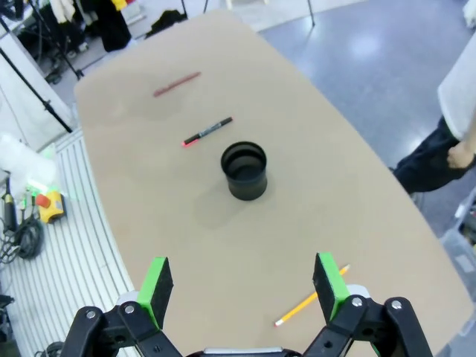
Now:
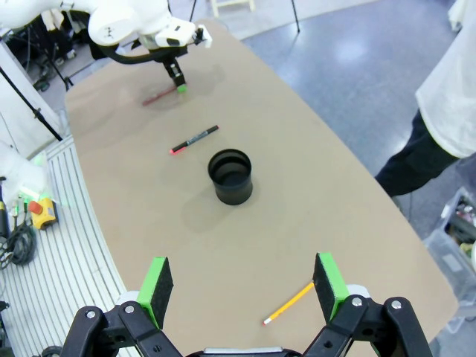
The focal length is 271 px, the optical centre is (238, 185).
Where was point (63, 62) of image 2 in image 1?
[75, 54]
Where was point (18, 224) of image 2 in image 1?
[25, 217]
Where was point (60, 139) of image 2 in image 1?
[70, 131]
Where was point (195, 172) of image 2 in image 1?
[207, 166]
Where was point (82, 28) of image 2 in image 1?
[94, 20]
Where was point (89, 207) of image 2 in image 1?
[98, 200]
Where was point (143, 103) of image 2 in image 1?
[155, 93]
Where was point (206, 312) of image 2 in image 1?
[216, 312]
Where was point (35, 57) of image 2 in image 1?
[46, 50]
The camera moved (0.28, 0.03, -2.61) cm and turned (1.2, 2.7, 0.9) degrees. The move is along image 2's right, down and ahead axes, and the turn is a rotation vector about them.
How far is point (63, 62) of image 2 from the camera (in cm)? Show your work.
Same point in image 1: (75, 54)
Lens distortion: too large to triangulate
Estimated depth ≈ 226.7 cm
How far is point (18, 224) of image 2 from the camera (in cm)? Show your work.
Same point in image 1: (25, 217)
Lens distortion: too large to triangulate
Estimated depth ≈ 68.5 cm
